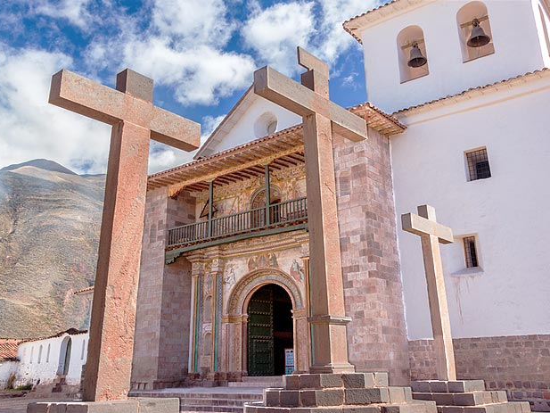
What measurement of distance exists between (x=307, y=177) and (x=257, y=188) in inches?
314

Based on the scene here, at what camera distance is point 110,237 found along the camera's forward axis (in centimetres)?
324

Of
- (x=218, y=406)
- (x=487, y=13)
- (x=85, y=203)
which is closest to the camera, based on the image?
(x=218, y=406)

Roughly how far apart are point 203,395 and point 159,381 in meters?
2.52

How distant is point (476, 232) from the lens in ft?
32.0

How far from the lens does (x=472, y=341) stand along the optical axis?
9.38m

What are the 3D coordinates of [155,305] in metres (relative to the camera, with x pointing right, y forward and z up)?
(-2.90, 12.70, -2.40)

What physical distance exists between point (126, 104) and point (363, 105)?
7039 mm

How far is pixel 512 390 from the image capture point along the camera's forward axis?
882 centimetres

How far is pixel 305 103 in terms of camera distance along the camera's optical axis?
15.9 feet

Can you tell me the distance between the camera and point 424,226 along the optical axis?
6928 mm

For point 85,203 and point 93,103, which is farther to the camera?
point 85,203

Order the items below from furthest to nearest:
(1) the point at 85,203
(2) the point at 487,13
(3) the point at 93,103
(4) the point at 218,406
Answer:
(1) the point at 85,203 → (2) the point at 487,13 → (4) the point at 218,406 → (3) the point at 93,103

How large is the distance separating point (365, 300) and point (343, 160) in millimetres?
2851

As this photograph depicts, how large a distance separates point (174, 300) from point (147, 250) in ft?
4.85

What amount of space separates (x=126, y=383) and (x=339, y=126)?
328 cm

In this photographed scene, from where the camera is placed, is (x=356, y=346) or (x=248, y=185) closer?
(x=356, y=346)

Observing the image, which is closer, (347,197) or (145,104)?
(145,104)

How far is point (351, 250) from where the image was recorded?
995 centimetres

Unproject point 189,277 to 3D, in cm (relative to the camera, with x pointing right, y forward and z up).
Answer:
(-222, 1354, -185)

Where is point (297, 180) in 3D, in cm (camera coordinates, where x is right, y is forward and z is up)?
(51, 1205, 60)

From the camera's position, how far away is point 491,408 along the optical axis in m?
5.47

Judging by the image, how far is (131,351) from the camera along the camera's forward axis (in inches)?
125
